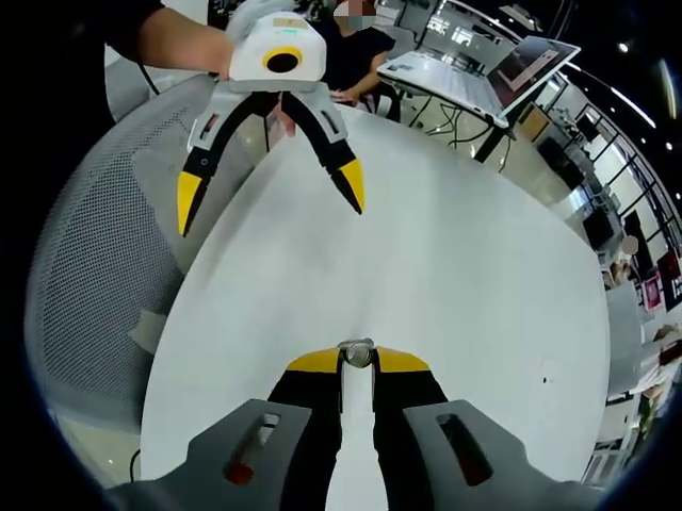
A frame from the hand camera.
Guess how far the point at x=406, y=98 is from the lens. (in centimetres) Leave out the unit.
188
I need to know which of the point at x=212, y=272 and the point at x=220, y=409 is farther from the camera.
point at x=212, y=272
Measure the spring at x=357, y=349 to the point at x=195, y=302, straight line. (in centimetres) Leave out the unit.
20
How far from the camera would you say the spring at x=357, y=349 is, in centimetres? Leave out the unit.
12
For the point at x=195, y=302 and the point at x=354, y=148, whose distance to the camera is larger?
point at x=354, y=148
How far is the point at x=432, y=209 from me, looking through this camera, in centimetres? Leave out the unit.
34
